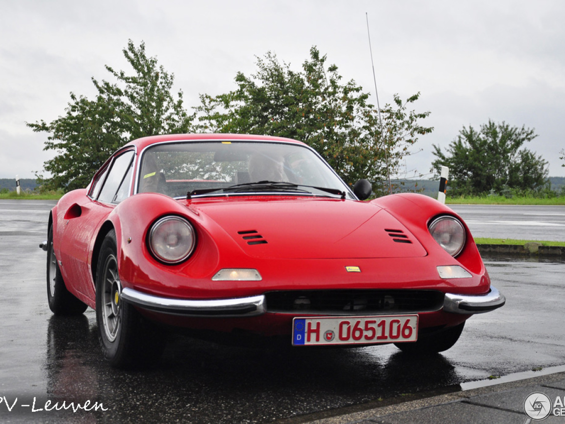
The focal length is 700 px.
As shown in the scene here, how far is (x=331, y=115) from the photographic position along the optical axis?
19.9 metres

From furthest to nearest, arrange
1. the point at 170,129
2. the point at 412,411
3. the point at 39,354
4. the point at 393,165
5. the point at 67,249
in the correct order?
the point at 170,129 > the point at 393,165 > the point at 67,249 > the point at 39,354 > the point at 412,411

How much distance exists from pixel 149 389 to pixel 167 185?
1.39 m

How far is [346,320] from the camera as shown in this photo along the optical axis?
3186 millimetres

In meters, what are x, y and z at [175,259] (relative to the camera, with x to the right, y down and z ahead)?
(-0.50, 0.22, 3.31)

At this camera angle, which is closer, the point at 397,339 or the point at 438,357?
the point at 397,339

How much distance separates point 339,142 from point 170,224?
1571 centimetres

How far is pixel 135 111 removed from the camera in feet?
128

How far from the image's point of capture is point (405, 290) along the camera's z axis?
3323 millimetres

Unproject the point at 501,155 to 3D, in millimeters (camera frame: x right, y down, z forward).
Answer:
(15377, -3978, 49479)

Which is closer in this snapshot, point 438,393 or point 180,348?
point 438,393

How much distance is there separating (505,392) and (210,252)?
1.48m

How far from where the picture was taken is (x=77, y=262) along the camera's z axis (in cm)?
447

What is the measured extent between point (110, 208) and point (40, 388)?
4.23ft

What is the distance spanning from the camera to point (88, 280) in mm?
4214

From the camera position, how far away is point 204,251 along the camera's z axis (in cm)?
330

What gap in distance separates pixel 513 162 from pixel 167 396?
49.2 metres

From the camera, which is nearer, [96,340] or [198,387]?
[198,387]

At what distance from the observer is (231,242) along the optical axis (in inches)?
131

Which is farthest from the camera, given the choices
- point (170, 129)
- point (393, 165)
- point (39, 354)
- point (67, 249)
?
point (170, 129)

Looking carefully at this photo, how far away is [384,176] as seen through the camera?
708 inches

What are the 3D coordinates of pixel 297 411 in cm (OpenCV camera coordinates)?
(6, 84, 297)

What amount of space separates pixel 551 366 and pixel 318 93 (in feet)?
56.3
